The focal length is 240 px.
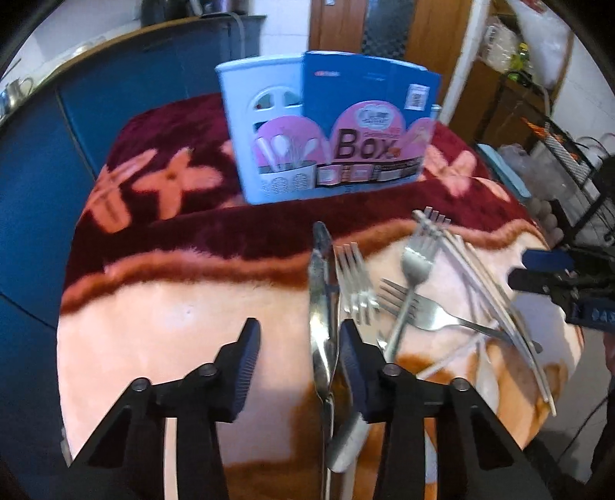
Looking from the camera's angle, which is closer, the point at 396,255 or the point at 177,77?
the point at 396,255

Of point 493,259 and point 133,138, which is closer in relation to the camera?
point 493,259

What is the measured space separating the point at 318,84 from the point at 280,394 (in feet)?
0.624

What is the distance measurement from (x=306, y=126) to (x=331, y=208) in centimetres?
7.2

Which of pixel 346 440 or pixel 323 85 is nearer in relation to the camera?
pixel 346 440

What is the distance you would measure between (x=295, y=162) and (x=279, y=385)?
153mm

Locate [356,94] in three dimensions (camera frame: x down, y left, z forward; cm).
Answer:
(-11.3, -3.6, 12.8)

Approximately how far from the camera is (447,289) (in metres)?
0.160

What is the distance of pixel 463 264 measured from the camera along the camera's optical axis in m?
0.169

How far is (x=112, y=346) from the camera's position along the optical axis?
122 millimetres

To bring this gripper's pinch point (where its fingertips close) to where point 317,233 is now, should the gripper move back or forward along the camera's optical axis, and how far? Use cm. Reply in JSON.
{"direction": "forward", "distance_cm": 3.5}

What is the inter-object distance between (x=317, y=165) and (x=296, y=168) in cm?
1.6

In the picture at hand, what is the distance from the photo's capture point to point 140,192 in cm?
20.1

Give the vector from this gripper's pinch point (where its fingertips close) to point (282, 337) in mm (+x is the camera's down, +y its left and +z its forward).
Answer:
(11, 12, 7)

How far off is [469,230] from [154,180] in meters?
0.330

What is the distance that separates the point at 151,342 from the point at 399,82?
0.249m

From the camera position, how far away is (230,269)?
0.518ft

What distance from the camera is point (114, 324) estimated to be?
0.428 feet

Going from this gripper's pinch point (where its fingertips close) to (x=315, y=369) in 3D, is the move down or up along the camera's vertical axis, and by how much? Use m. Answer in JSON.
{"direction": "down", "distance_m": 0.027}

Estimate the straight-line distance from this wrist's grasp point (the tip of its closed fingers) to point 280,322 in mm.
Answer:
18

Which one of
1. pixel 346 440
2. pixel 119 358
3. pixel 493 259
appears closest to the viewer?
pixel 346 440

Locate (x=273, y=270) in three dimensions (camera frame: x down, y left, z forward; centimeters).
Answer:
(0.5, 2.0, 15.9)

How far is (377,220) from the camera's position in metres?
0.188

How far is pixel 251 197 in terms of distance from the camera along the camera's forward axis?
0.193 m

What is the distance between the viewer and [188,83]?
618mm

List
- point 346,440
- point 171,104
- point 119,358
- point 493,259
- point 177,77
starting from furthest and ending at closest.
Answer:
point 177,77
point 171,104
point 493,259
point 119,358
point 346,440

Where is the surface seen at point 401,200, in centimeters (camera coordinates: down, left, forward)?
(-5.8, -9.3, 20.3)
